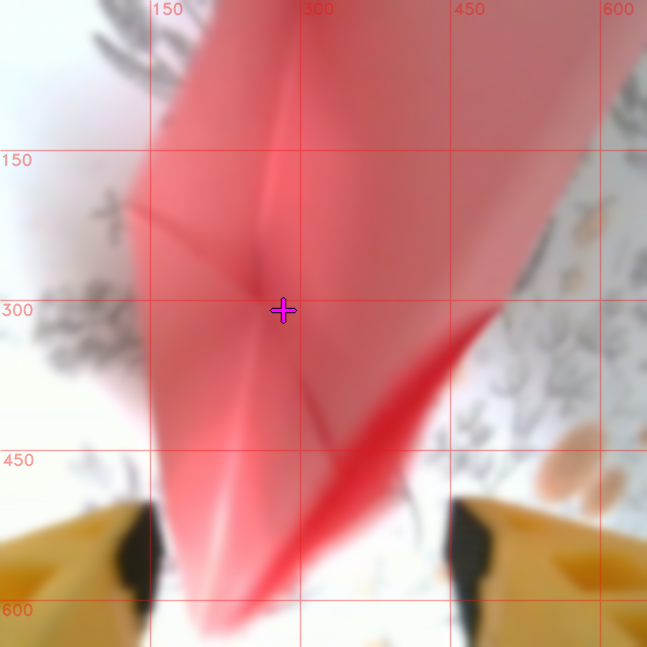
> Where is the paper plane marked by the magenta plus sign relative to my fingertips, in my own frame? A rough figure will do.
0 centimetres to the left; 2 centimetres up; 5 centimetres forward.
